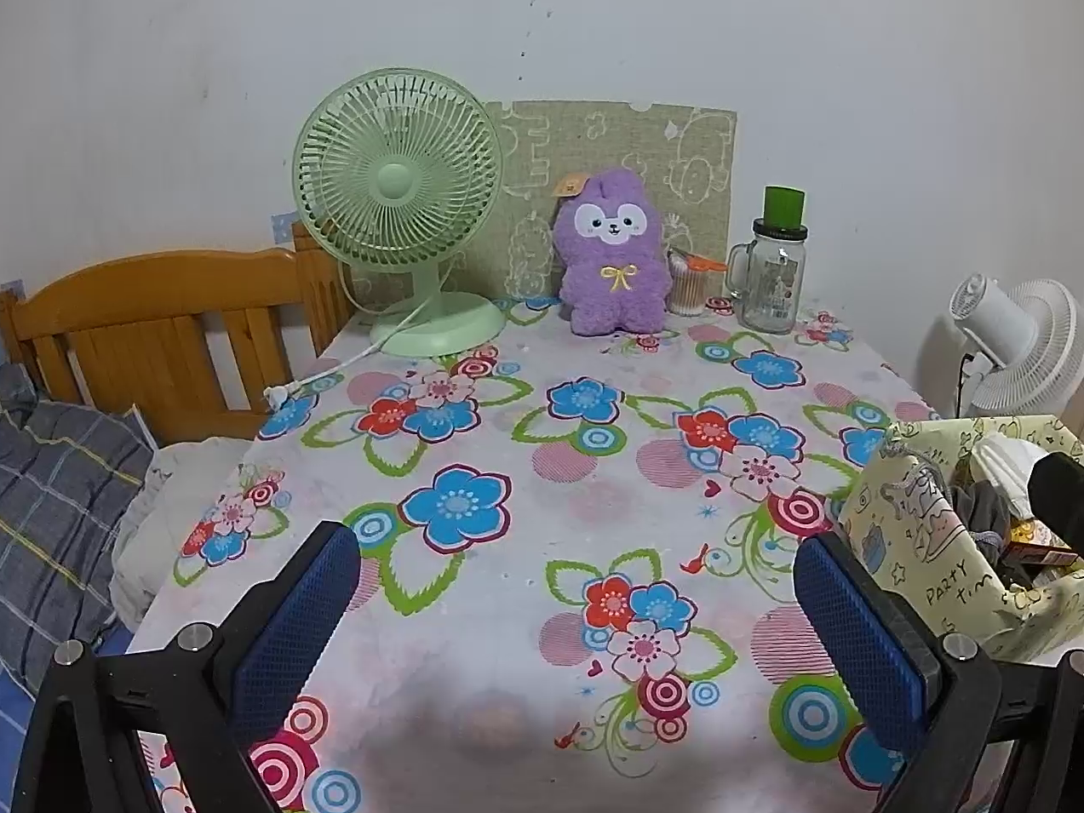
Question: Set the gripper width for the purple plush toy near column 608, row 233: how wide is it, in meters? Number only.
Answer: 0.124

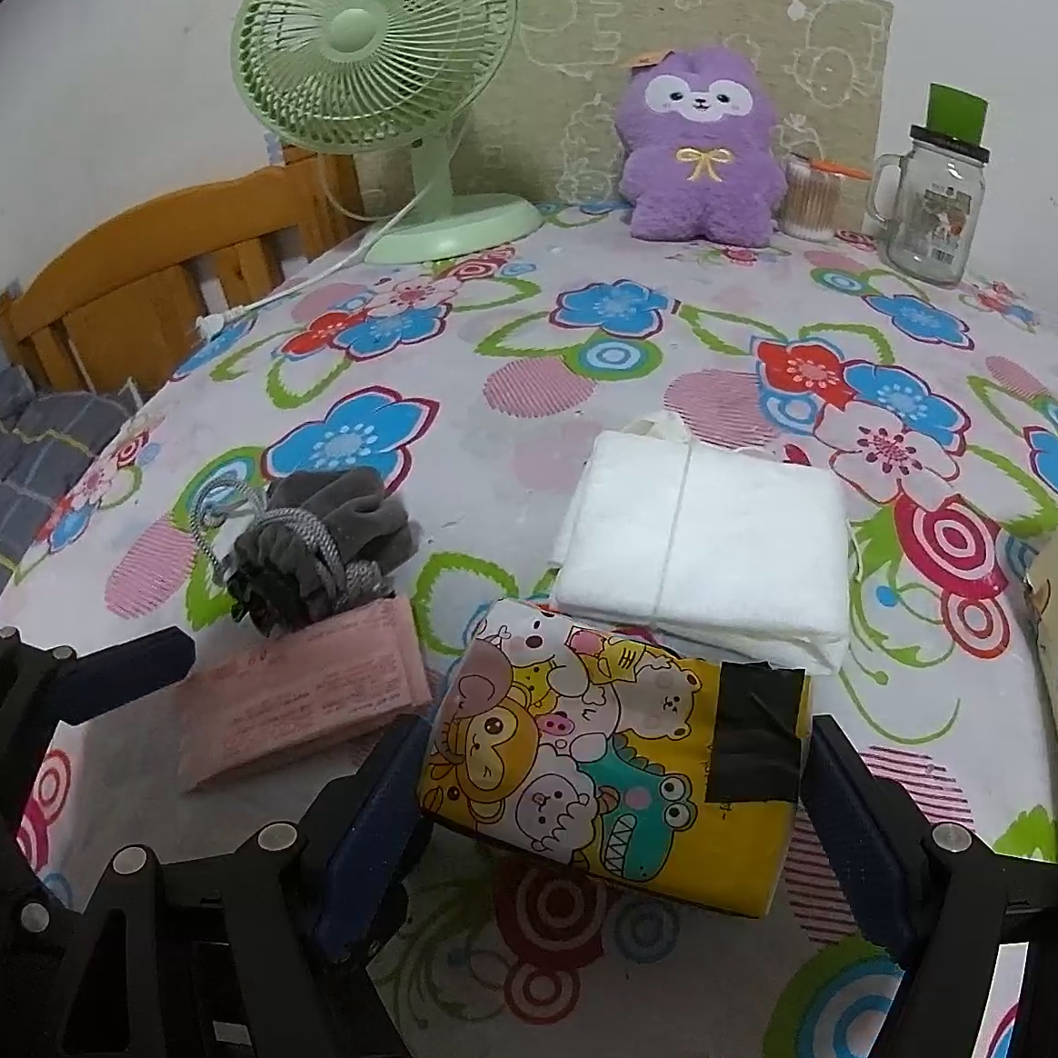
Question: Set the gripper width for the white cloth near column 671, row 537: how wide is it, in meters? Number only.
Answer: 0.084

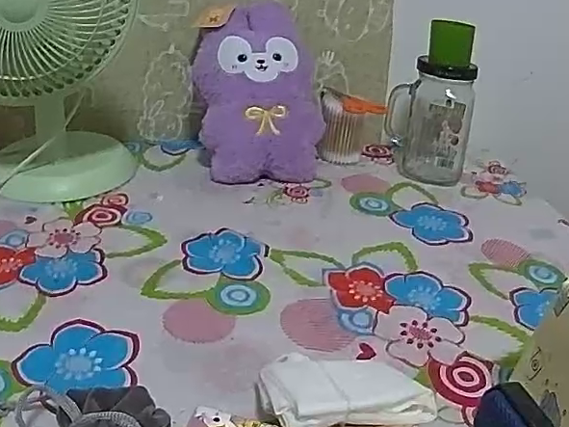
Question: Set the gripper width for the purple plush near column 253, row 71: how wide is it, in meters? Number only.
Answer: 0.121

